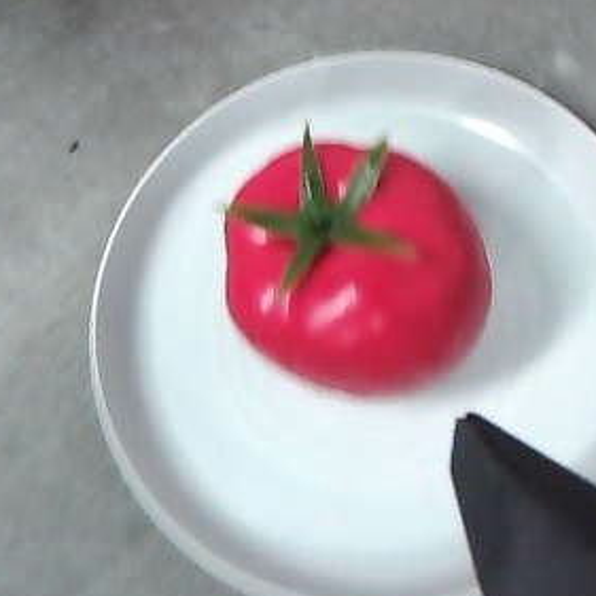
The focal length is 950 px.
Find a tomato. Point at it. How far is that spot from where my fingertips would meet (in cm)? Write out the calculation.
Where the fingertips would meet: at (168, 447), depth ≈ 12.3 cm
Tomato: at (359, 283), depth ≈ 26.6 cm
Ahead = object depth - fingertip depth = 26.6 - 12.3 = 14.3 cm
Right of the fingertips ≈ 5.4 cm
Down from the fingertips ≈ -1.1 cm
Distance = sqrt(ahead^2 + right^2 + down^2) = sqrt(14.3^2 + 5.4^2 + (-1.1)^2) = 15.3 cm
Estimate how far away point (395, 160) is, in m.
0.283
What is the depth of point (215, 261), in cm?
34.9
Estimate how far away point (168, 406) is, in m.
0.332
